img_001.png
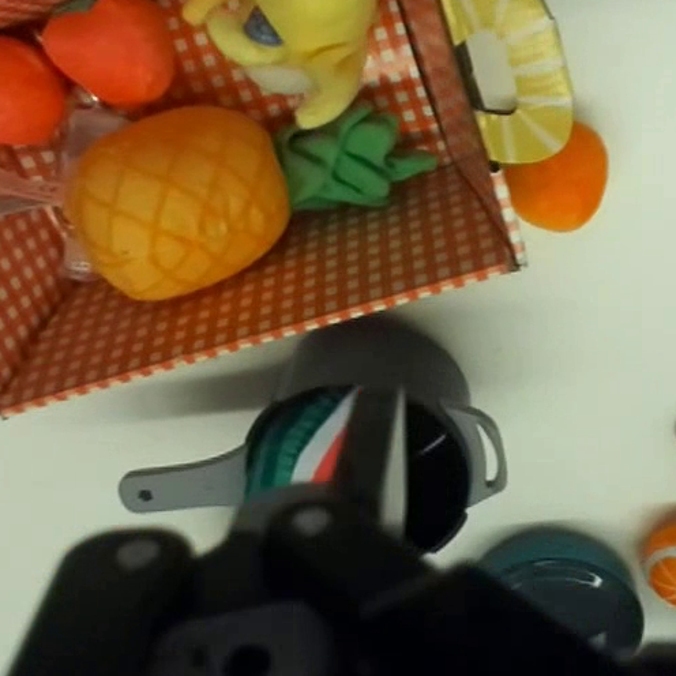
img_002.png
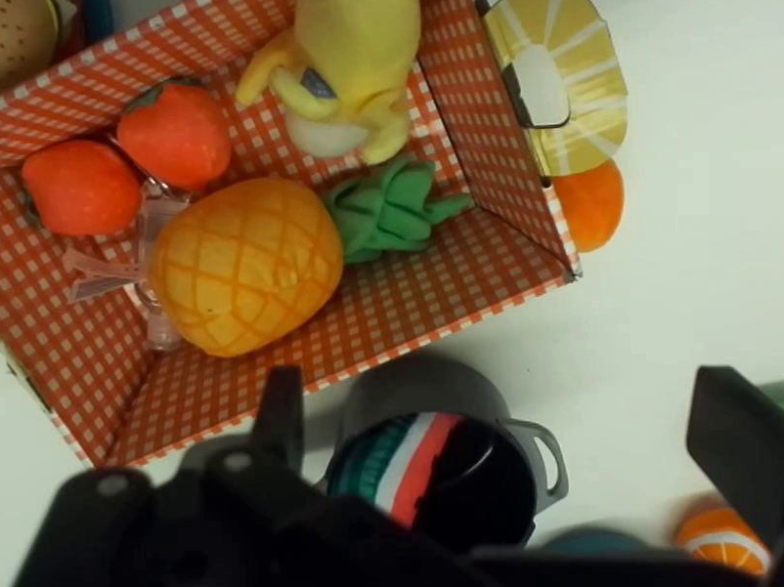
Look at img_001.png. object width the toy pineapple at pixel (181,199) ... 9.3 centimetres
